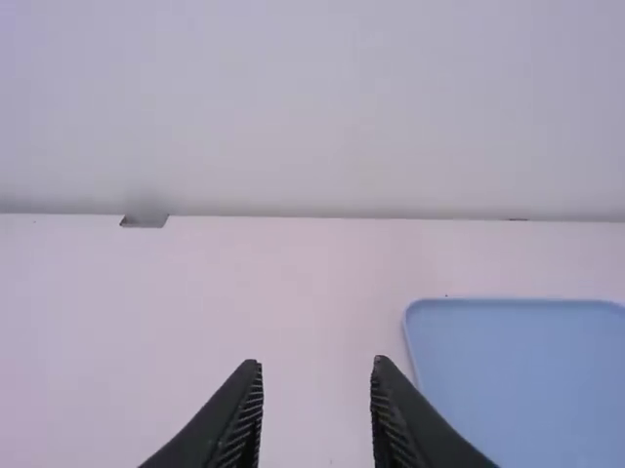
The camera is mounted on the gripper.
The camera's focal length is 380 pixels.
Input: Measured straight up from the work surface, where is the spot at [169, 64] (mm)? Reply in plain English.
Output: Its height is 211 millimeters.
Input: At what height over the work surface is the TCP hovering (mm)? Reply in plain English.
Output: I'd estimate 245 millimeters.
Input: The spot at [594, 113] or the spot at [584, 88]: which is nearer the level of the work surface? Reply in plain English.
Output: The spot at [594, 113] is lower.
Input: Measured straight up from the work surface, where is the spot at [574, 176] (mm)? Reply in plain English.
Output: Its height is 74 millimeters.
